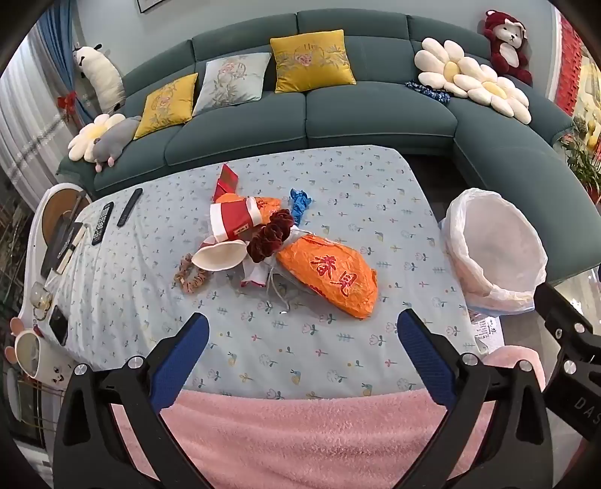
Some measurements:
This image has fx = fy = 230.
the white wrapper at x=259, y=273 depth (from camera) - 345 millimeters
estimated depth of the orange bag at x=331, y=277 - 311 millimeters
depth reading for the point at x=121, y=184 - 1001 millimeters
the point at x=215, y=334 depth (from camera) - 327 millimeters
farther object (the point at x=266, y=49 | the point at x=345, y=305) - the point at x=266, y=49
